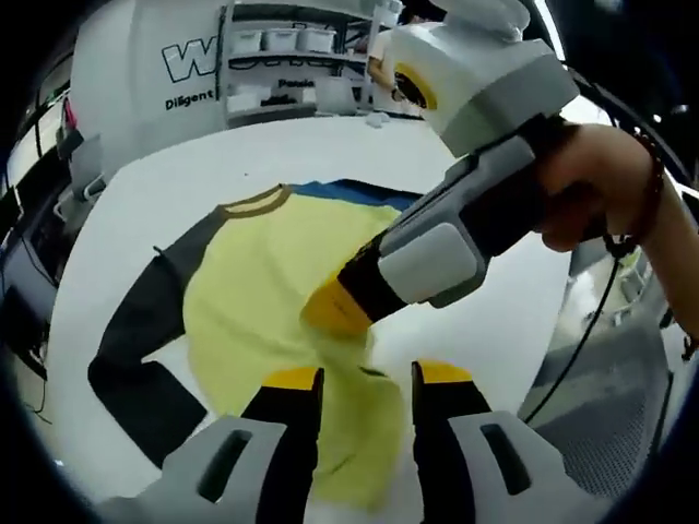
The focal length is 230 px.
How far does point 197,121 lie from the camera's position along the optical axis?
0.725 m

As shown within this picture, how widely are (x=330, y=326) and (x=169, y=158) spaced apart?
822 mm

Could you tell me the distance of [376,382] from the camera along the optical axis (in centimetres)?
17.5

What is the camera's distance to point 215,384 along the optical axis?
14.9 cm

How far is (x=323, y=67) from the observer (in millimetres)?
2092

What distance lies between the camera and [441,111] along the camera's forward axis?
0.076m

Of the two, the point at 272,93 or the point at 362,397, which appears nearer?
the point at 362,397

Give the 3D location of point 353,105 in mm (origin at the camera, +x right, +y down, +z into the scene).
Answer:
(-17, -1463, 1808)

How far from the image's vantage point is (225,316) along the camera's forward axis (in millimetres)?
199

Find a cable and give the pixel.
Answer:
(581, 342)

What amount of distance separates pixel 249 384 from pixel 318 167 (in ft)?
1.466

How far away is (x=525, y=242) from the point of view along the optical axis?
0.382m

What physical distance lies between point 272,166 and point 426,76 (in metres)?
0.477

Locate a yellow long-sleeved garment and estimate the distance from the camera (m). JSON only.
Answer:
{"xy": [262, 273], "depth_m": 0.244}

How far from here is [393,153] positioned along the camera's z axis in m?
0.629

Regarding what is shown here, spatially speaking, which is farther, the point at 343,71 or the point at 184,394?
the point at 343,71

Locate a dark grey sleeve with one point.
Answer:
(142, 329)

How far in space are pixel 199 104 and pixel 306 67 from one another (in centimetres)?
130.8

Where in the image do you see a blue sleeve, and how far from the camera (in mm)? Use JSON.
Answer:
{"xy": [350, 194], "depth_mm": 397}

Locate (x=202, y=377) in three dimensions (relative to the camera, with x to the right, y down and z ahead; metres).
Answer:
(-0.132, 0.100, 0.150)

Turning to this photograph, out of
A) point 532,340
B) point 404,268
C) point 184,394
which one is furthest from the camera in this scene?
point 532,340

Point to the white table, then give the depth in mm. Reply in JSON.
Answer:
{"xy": [164, 186], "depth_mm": 385}
